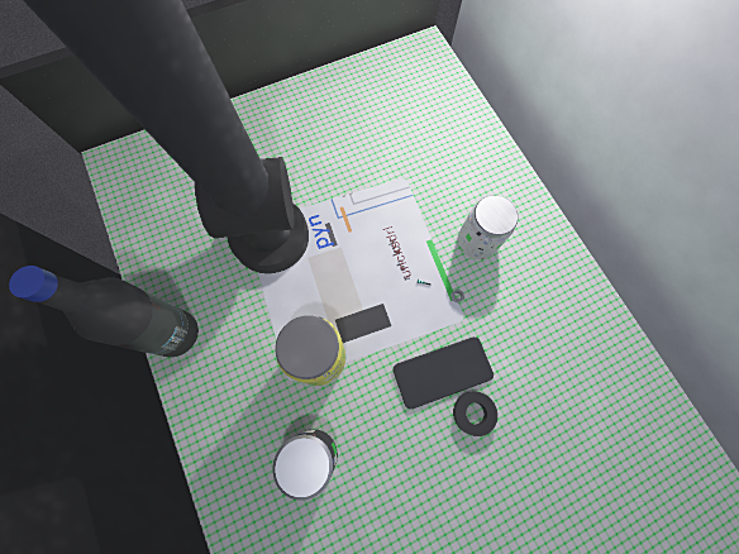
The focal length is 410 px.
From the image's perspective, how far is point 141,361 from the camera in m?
1.105

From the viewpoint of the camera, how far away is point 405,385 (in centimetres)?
63.6

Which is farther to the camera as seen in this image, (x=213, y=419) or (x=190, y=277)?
(x=190, y=277)

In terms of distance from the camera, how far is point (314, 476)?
19.89 inches

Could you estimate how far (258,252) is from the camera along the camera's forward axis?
0.667 m

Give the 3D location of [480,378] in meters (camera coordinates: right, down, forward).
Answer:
(0.175, 0.161, 0.640)

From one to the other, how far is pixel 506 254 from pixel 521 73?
1.185 feet

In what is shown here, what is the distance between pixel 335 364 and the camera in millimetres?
522

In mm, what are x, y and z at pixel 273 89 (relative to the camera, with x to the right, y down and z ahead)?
(-188, -370, 803)

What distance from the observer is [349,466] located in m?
0.610

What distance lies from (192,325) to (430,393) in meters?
0.386

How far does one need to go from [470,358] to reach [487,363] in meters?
0.029

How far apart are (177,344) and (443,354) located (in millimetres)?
404

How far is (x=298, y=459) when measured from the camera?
51.0cm

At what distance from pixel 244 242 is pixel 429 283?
0.313m

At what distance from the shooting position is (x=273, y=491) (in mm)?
599

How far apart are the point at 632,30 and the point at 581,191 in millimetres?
284

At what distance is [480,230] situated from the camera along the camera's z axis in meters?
0.614

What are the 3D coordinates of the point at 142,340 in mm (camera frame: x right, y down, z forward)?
(-288, 82, 526)
